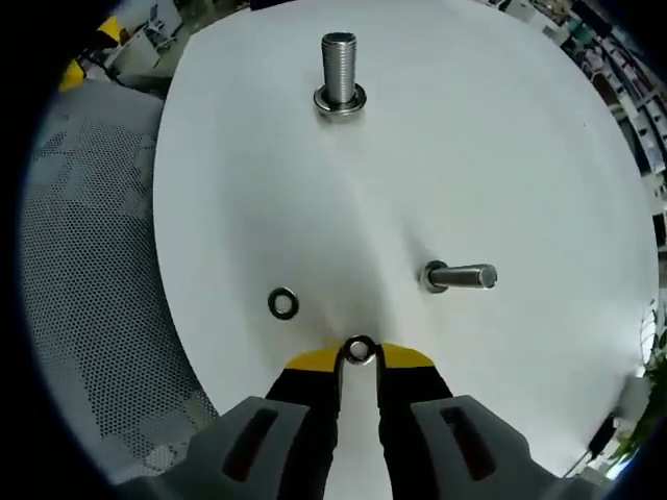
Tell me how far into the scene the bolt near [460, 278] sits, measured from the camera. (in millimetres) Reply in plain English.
In camera coordinates, the bolt near [460, 278] has a depth of 87 mm.
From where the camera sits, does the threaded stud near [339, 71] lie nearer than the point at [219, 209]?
yes
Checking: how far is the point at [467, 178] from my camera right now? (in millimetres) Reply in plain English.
The z-distance from the camera to the point at [467, 178] is 138 mm.
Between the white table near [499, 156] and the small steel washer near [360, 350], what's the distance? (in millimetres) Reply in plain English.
A string stretched from the white table near [499, 156] to the small steel washer near [360, 350] would measure 186 mm.
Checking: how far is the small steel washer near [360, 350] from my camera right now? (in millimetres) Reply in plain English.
Along the camera's viewing axis, the small steel washer near [360, 350] is 125 mm out.
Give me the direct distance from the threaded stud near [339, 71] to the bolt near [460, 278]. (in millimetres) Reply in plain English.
The distance of the threaded stud near [339, 71] from the bolt near [460, 278] is about 129 mm.
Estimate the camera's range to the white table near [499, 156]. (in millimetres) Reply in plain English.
From the lens, the white table near [499, 156] is about 141 mm away.
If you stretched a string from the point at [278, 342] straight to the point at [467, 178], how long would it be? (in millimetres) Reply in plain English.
The direct distance between the point at [278, 342] and the point at [467, 178] works out to 171 mm.
